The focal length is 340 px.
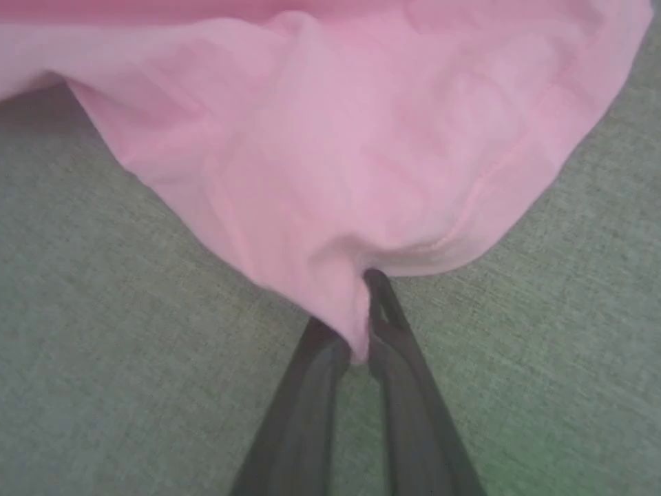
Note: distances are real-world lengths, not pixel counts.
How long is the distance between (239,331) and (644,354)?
11.3 centimetres

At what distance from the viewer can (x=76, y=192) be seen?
12.4 centimetres

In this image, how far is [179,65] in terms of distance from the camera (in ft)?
0.35

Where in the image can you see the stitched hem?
(476, 206)

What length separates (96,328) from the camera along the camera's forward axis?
0.11 metres

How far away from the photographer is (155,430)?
4.06 inches

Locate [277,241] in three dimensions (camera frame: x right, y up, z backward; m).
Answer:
(-0.015, 0.002, -0.097)

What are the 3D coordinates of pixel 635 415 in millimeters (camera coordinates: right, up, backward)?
(79, -44, -82)

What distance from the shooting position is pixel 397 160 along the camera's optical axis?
0.322 ft

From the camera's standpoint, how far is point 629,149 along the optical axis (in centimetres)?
9.8

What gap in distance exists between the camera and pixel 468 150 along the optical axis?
0.311 feet

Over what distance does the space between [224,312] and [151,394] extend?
0.109 ft

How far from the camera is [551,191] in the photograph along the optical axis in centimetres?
9.8

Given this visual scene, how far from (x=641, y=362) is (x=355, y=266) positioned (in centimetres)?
8.0

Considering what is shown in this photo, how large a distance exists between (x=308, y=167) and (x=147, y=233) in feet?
0.20

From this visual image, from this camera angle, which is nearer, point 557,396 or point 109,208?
point 557,396

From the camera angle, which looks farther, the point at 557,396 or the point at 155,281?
the point at 155,281
